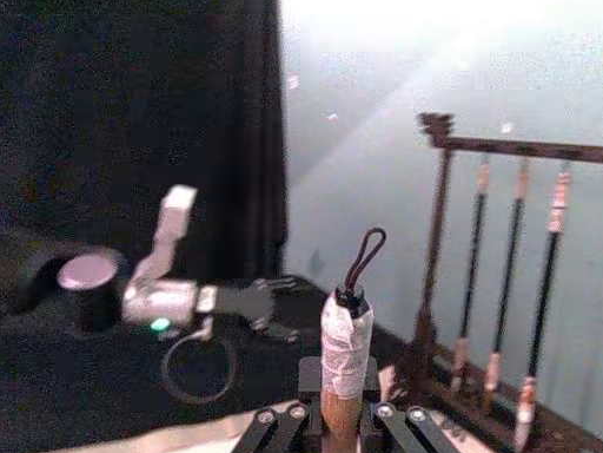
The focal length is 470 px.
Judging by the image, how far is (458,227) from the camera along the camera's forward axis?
2.189 ft

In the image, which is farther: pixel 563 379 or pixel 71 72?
pixel 71 72

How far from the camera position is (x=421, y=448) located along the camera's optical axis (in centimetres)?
11.8

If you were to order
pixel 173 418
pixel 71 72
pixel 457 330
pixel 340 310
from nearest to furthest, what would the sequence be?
1. pixel 340 310
2. pixel 173 418
3. pixel 457 330
4. pixel 71 72

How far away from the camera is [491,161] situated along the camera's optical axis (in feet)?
1.98

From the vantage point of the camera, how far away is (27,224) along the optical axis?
95.6 centimetres

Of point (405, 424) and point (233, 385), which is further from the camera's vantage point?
point (233, 385)

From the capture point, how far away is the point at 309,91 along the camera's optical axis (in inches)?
40.86

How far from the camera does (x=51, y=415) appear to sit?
56.5 centimetres

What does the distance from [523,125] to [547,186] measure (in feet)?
0.27

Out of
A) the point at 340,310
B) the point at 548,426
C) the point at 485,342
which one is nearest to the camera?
the point at 340,310

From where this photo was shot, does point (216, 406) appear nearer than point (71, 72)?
Yes

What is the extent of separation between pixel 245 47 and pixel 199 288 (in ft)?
2.42

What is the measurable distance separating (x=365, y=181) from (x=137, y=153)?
0.52 metres

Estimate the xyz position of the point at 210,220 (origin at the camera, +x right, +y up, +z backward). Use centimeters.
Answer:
(-22.5, 1.6, -115.6)

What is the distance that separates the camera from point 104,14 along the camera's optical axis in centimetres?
96.4

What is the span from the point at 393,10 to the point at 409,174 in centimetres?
27.3

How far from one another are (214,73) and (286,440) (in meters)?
1.08

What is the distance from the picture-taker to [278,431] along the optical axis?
0.13 meters

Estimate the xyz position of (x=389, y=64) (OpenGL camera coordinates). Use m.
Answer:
(0.149, 0.275, -0.779)

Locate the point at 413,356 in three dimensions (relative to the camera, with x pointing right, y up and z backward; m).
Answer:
(0.136, -0.157, -0.555)

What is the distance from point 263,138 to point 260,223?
0.21m

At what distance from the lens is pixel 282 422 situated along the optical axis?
131 mm
